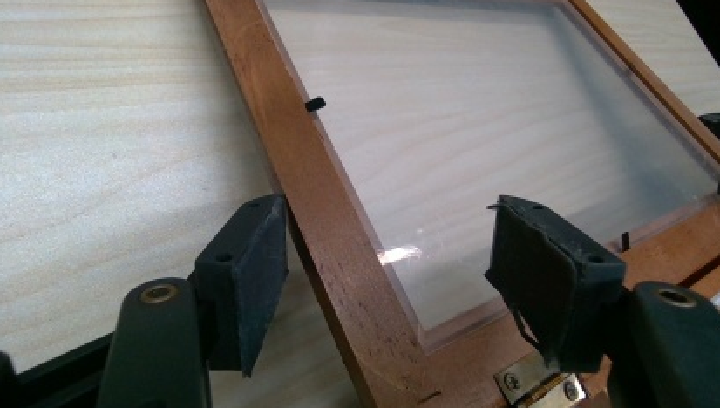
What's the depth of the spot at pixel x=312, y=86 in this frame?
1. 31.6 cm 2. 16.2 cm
2
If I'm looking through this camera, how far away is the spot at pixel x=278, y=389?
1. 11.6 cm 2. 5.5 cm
1
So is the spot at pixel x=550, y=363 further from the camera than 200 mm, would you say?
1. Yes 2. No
2
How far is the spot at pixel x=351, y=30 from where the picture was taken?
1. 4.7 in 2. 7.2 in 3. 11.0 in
2
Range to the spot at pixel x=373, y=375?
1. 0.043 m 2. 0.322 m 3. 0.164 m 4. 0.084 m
4
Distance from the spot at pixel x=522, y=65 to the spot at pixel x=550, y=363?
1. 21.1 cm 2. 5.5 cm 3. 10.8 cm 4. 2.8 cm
1
